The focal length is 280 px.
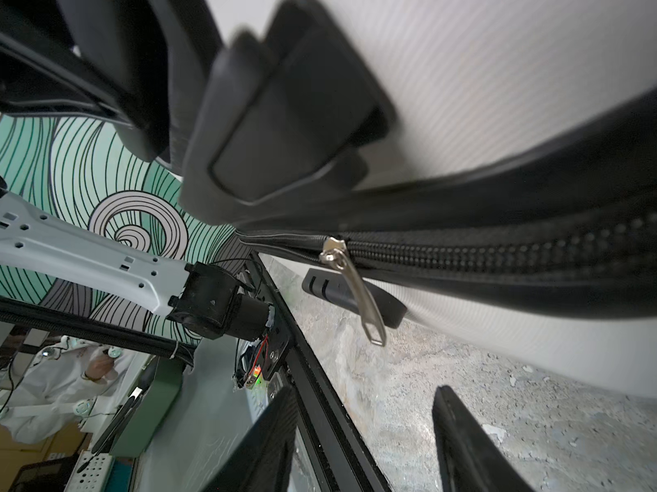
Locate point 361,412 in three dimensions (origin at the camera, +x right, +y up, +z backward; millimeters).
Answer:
(34, -152, -270)

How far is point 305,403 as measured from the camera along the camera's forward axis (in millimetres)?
340

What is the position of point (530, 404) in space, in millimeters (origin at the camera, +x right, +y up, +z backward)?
(130, -95, -164)

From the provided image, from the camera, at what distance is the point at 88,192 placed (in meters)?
0.62

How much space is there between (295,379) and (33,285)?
0.58 meters

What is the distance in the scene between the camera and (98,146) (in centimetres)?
60.5

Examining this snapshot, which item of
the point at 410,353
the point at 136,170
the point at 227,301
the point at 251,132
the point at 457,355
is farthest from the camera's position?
the point at 136,170

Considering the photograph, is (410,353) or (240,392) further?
(240,392)

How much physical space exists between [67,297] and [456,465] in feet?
2.66

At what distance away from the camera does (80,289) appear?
0.65 m

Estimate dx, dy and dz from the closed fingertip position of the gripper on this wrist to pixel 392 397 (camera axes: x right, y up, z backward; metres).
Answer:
(0.049, -0.080, -0.156)

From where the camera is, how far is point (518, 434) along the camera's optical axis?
16.2cm

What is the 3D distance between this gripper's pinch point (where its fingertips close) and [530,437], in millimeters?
140

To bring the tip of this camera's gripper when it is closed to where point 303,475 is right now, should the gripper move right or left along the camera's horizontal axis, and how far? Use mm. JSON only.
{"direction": "left", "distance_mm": 34}

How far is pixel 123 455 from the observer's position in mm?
695

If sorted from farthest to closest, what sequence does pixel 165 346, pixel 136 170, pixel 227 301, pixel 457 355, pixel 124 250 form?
pixel 165 346 → pixel 136 170 → pixel 227 301 → pixel 124 250 → pixel 457 355

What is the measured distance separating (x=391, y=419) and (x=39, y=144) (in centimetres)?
74.0

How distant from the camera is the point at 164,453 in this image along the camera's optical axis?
60.7 centimetres

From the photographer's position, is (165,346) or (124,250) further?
(165,346)

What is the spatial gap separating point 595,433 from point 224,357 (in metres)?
0.60

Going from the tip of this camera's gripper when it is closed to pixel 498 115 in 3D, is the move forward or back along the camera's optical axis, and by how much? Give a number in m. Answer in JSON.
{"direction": "back", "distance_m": 0.054}

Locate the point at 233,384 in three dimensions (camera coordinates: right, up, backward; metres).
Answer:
(-0.165, -0.229, -0.513)

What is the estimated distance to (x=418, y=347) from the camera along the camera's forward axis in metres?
0.25

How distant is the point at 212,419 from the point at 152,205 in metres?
0.45

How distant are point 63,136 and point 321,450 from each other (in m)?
0.69

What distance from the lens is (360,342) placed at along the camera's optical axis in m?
0.32

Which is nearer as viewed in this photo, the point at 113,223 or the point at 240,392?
the point at 240,392
